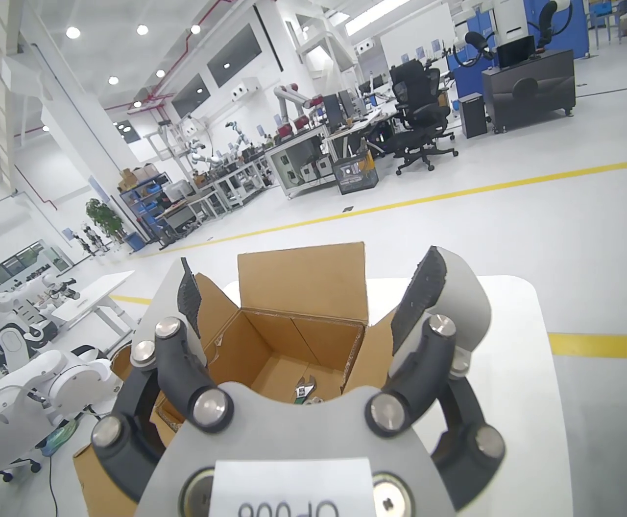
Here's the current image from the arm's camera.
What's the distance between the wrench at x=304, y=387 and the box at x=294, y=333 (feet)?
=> Around 0.4 feet
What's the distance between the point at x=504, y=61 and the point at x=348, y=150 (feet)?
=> Around 6.6 feet
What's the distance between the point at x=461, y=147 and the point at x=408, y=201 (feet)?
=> Around 4.4 feet
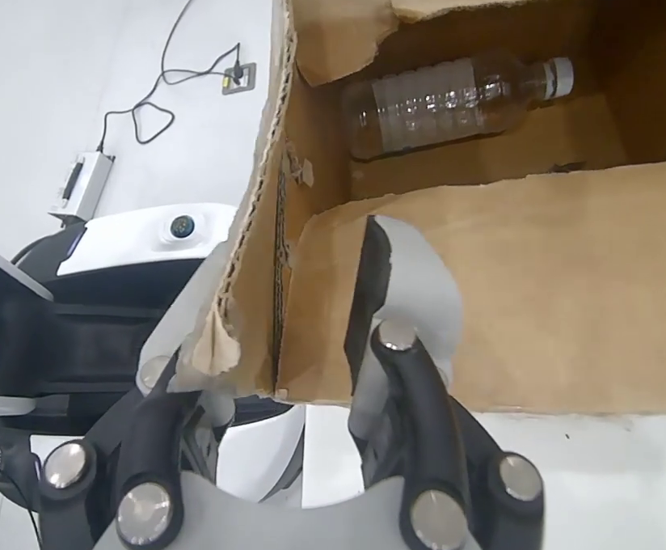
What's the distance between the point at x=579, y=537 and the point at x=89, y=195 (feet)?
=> Around 4.3 feet
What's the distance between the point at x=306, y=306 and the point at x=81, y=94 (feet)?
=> Around 5.6 feet
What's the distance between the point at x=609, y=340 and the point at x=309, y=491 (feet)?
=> Around 0.8 feet
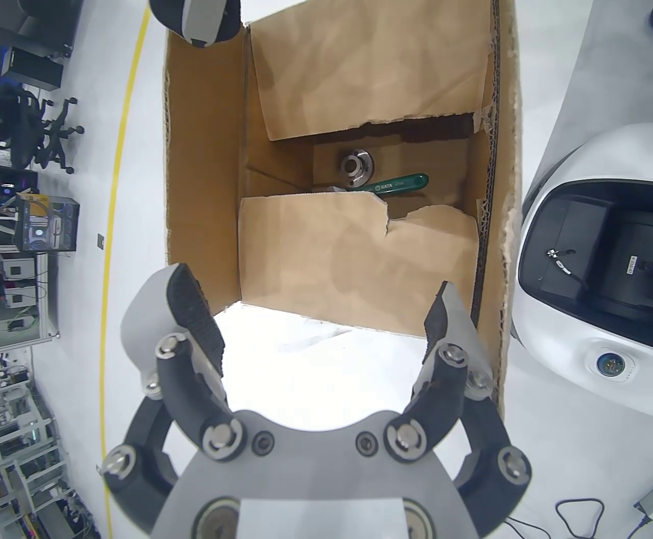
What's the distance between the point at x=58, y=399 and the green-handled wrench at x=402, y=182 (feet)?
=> Around 14.3 feet
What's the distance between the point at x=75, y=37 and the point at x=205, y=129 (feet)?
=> Around 12.0 feet
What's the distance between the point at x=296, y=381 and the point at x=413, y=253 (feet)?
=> Around 1.2 feet
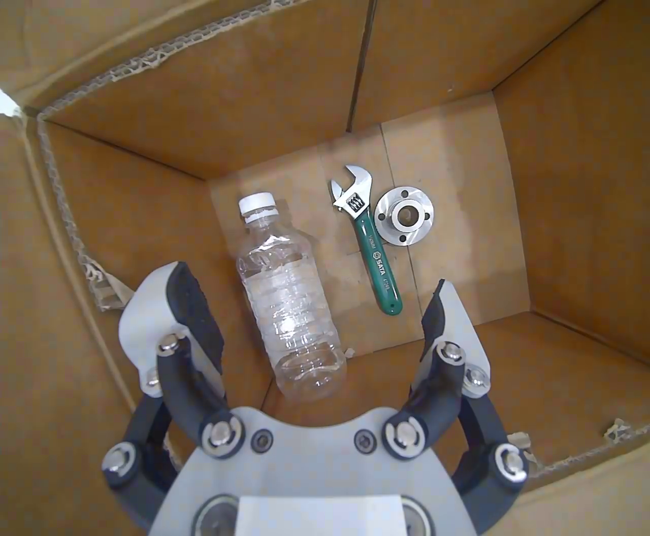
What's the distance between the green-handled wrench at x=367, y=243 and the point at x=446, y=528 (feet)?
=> Around 1.5 feet
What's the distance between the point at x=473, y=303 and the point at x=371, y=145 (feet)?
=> Around 1.3 feet
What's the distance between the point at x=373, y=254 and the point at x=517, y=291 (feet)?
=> Around 1.1 feet
